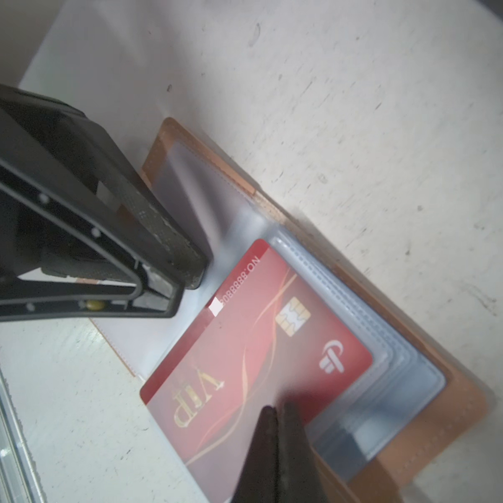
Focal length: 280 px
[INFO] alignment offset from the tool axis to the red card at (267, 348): 0.0 inches left, 0.6 inches up
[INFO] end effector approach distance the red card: 0.6 inches
